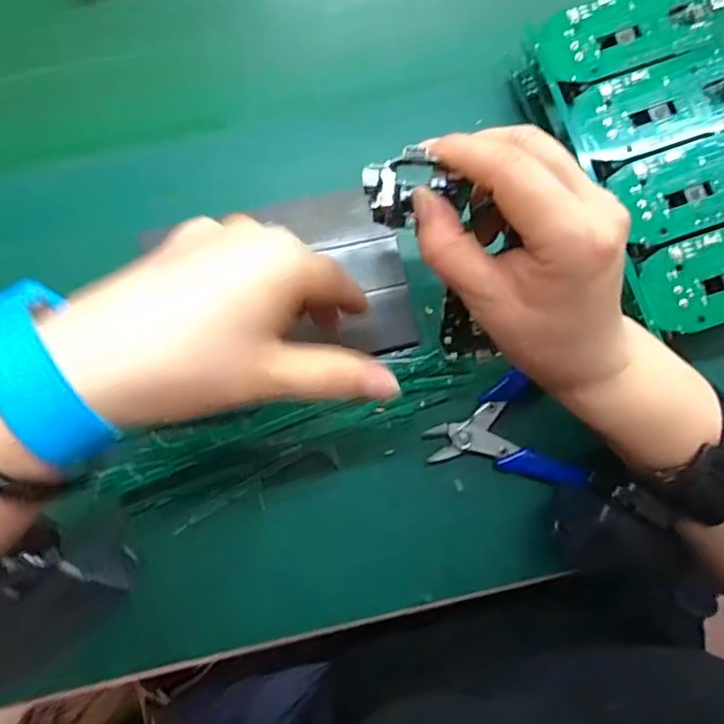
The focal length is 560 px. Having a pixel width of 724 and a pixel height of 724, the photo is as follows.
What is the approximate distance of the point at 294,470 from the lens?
0.335 meters

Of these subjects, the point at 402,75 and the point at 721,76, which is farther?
the point at 402,75

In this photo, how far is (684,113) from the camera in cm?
27.0

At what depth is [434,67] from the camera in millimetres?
353

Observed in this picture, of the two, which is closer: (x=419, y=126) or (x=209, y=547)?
(x=209, y=547)

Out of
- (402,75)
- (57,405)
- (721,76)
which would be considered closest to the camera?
(57,405)

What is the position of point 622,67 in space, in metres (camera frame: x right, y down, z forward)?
(0.143, -0.162, 0.275)

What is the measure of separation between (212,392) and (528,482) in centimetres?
19.7

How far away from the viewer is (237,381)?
0.206 meters

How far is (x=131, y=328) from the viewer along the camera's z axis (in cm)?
20.6

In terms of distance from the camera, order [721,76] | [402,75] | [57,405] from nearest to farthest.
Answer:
[57,405], [721,76], [402,75]

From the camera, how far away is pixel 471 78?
344 millimetres

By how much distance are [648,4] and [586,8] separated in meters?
0.034

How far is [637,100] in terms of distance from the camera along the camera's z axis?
0.274 meters

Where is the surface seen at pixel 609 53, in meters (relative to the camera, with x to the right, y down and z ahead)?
(0.136, -0.170, 0.275)

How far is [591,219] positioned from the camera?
18.8cm

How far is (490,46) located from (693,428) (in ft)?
0.841

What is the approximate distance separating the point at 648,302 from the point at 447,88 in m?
0.197

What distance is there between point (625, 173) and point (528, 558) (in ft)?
0.716

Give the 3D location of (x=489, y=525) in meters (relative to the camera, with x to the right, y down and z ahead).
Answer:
(0.074, 0.089, 0.329)

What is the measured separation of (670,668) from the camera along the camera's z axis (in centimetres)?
23.8

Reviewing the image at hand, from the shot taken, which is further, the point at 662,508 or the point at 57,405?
the point at 662,508

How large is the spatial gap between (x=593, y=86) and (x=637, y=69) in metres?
0.026
